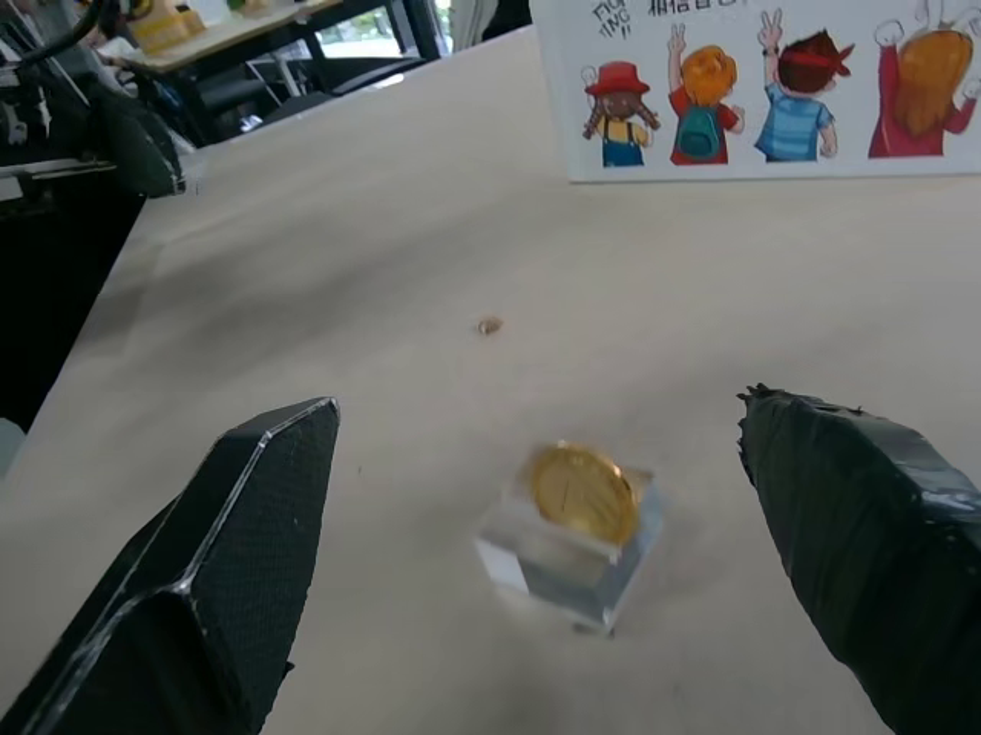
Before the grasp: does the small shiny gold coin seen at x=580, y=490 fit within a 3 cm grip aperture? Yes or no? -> yes
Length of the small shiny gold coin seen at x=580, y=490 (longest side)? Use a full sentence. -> The object referred to as the small shiny gold coin seen at x=580, y=490 is roughly 2.5 cm long.
